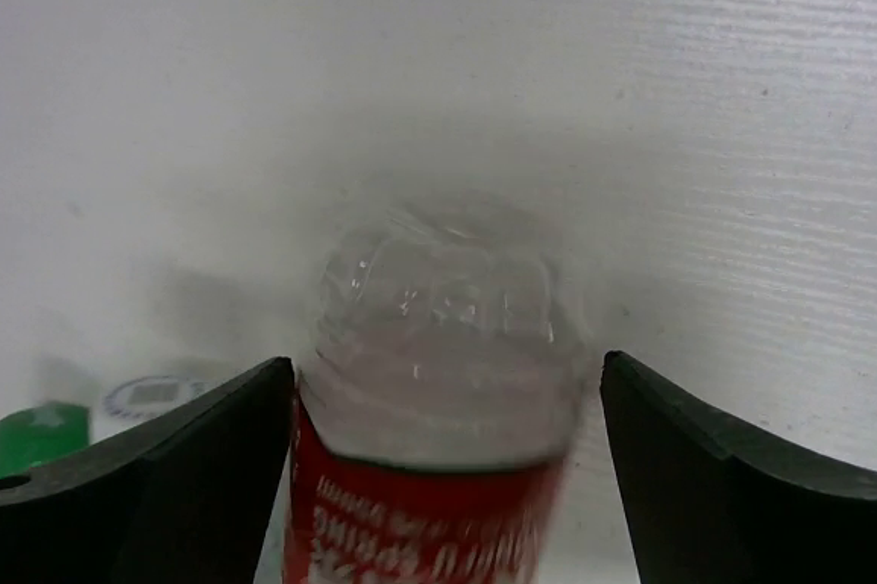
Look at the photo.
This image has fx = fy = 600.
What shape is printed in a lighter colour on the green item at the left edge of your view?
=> A pale star is printed on the green item.
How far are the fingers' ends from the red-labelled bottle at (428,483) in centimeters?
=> 4.2
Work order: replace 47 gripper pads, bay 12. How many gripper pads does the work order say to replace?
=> The work order says to replace 47 gripper pads.
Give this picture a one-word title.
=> Bottle
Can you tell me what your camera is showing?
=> My two dark gripper fingers are on either side of a clear plastic bottle with a red label, above a whitish surface, with part of a green and white item at the left.
